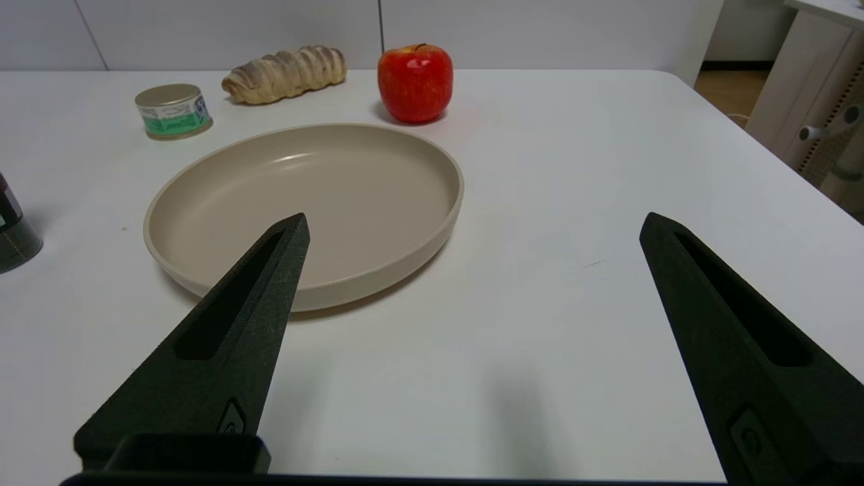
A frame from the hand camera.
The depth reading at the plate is 366 millimeters.
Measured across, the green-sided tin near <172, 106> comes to 61 millimeters.
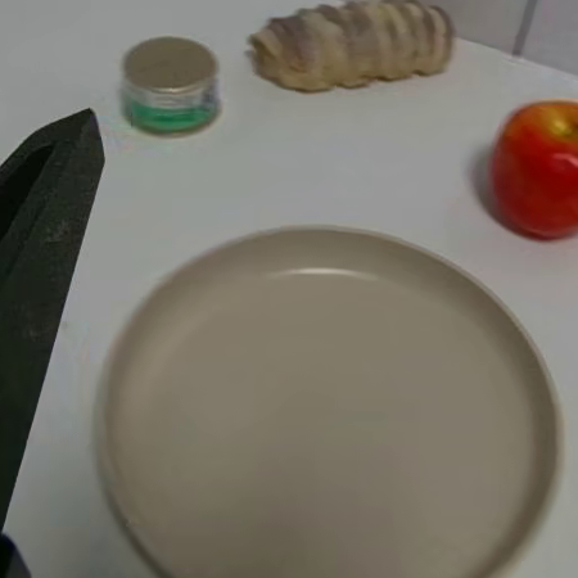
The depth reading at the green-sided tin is 541 millimeters.
